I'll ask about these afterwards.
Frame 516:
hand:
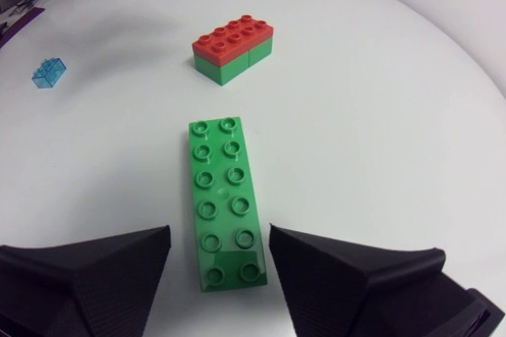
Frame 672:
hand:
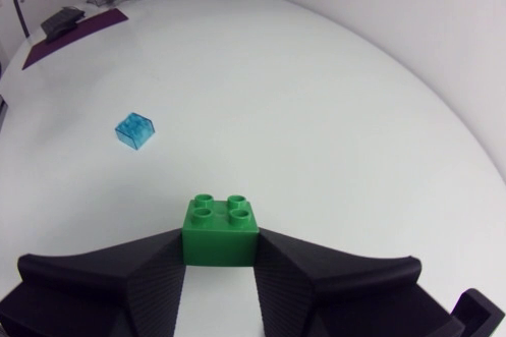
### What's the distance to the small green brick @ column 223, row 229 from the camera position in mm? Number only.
97

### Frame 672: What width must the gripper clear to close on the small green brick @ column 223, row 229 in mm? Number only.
33

